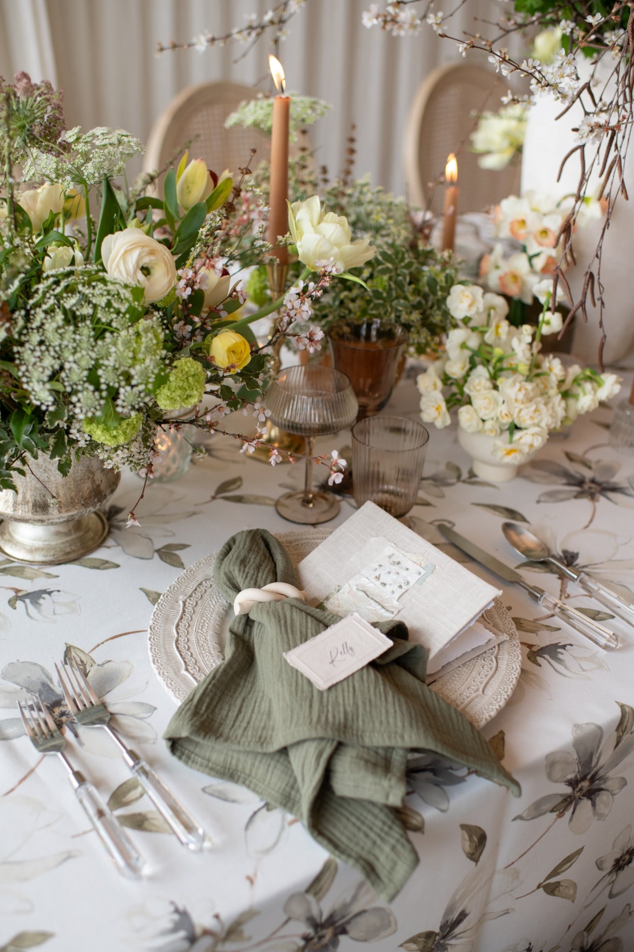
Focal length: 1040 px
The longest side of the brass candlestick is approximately 20.9 cm.
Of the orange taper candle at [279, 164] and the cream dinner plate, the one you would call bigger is the cream dinner plate.
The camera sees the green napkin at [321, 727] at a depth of 67.7 cm.
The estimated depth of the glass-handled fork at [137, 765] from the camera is 70.2 cm.
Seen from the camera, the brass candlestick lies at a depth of 110.4 cm.
